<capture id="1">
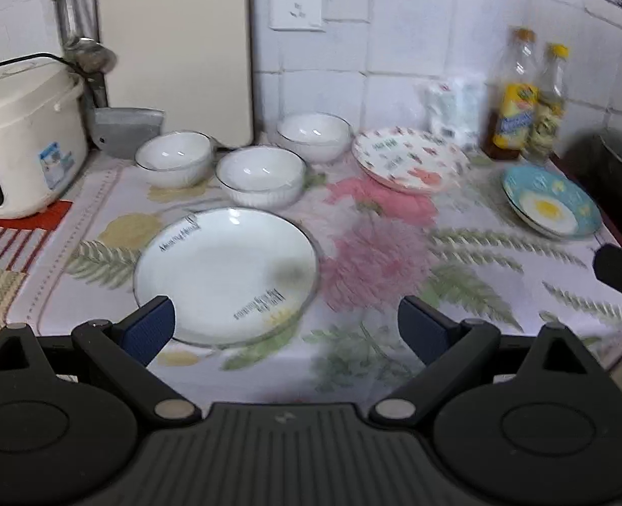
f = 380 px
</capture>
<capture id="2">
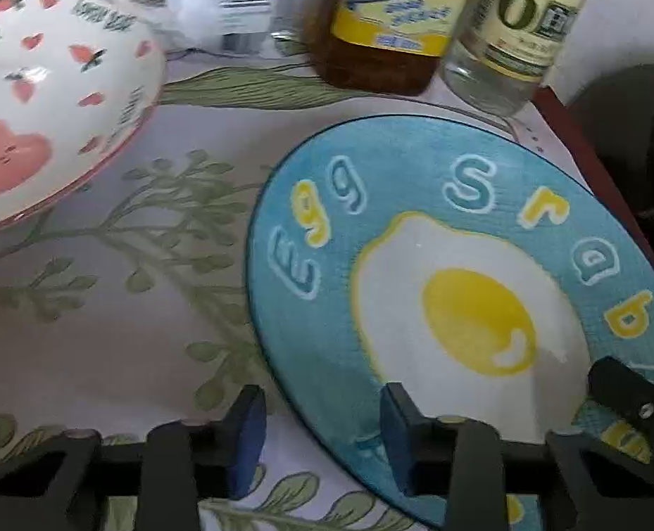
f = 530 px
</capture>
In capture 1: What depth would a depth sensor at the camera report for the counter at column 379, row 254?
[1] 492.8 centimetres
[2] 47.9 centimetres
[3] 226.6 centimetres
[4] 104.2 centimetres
[2]
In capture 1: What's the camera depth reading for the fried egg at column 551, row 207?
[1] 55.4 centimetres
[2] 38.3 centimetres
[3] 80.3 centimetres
[1]
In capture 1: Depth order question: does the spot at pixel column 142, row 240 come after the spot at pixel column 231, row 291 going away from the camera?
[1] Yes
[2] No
[1]
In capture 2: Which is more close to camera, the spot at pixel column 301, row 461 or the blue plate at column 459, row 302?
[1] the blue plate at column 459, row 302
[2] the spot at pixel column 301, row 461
[2]
